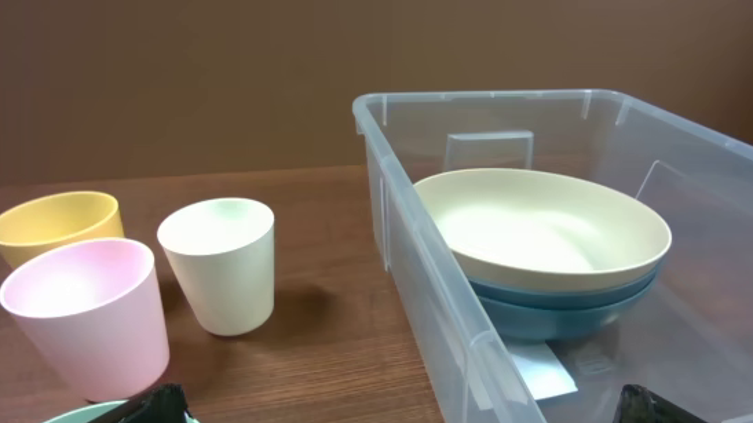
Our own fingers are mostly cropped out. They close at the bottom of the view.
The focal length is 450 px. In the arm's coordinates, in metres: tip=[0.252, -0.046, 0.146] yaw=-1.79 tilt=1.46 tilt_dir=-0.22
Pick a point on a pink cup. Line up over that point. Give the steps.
Pink cup: at (79, 295)
Where the gripper would land: below the picture
Offset right in the picture ≈ -0.202 m
Offset up in the picture ≈ 0.159 m
Picture right, in the arm's axes = (cos(yaw), sin(yaw)) = (cos(-1.79), sin(-1.79)) = (-0.217, -0.976)
Picture up, in the arm's axes = (-sin(yaw), cos(yaw)) = (0.976, -0.217)
Move = offset right * picture right + offset up * picture up = -0.202 * (-0.217, -0.976) + 0.159 * (0.976, -0.217) = (0.199, 0.163) m
New position = tip + move = (0.252, -0.046) + (0.199, 0.163) = (0.451, 0.117) m
Distance to move = sqrt(0.199^2 + 0.163^2) = 0.257 m
Lined up to begin with (within 0.02 m)? 0.257 >= 0.02, so no
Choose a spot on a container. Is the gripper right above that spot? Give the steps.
Container: at (727, 339)
Where the gripper would land: below the picture
Offset right in the picture ≈ 0.257 m
Offset up in the picture ≈ 0.188 m
Picture right, in the arm's axes = (cos(yaw), sin(yaw)) = (cos(-1.79), sin(-1.79)) = (-0.217, -0.976)
Picture up, in the arm's axes = (-sin(yaw), cos(yaw)) = (0.976, -0.217)
Move = offset right * picture right + offset up * picture up = 0.257 * (-0.217, -0.976) + 0.188 * (0.976, -0.217) = (0.128, -0.292) m
New position = tip + move = (0.252, -0.046) + (0.128, -0.292) = (0.380, -0.338) m
Distance to move = sqrt(0.128^2 + (-0.292)^2) = 0.319 m
Lined up (within 0.02 m)? 0.319 >= 0.02, so no
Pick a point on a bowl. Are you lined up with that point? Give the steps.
Bowl: at (544, 232)
Where the gripper would land: below the picture
Offset right in the picture ≈ 0.131 m
Offset up in the picture ≈ 0.284 m
Picture right, in the arm's axes = (cos(yaw), sin(yaw)) = (cos(-1.79), sin(-1.79)) = (-0.217, -0.976)
Picture up, in the arm's axes = (-sin(yaw), cos(yaw)) = (0.976, -0.217)
Move = offset right * picture right + offset up * picture up = 0.131 * (-0.217, -0.976) + 0.284 * (0.976, -0.217) = (0.249, -0.189) m
New position = tip + move = (0.252, -0.046) + (0.249, -0.189) = (0.501, -0.235) m
Distance to move = sqrt(0.249^2 + (-0.189)^2) = 0.313 m
Lined up (within 0.02 m)? 0.313 >= 0.02, so no
